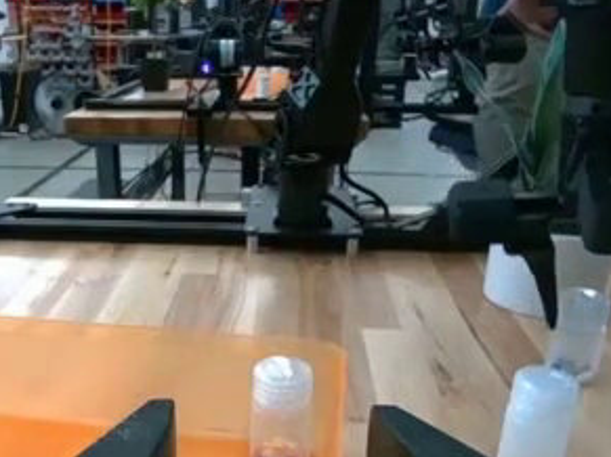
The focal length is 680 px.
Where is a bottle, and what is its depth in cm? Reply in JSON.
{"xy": [282, 376], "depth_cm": 36.6}
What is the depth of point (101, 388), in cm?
43.0
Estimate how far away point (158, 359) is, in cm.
41.5
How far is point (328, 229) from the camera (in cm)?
74.7
